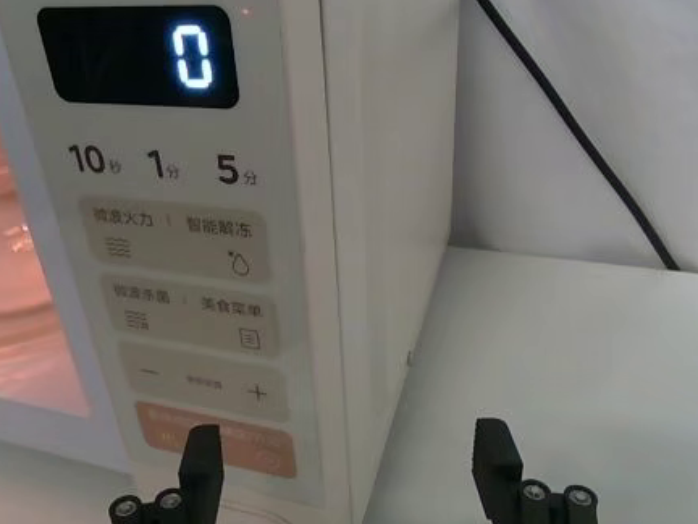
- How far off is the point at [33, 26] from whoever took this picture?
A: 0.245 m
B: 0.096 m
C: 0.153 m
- C
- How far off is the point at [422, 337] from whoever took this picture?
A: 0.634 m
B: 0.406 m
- B
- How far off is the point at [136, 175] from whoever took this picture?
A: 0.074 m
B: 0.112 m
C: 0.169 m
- C
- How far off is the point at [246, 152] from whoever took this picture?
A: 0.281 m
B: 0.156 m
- B
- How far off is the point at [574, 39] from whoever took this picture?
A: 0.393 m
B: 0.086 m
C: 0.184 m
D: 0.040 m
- A
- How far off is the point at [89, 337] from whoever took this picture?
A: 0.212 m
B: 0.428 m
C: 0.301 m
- A
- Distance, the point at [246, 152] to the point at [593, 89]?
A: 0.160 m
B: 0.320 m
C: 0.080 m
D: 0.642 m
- B
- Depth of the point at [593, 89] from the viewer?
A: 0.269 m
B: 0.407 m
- B
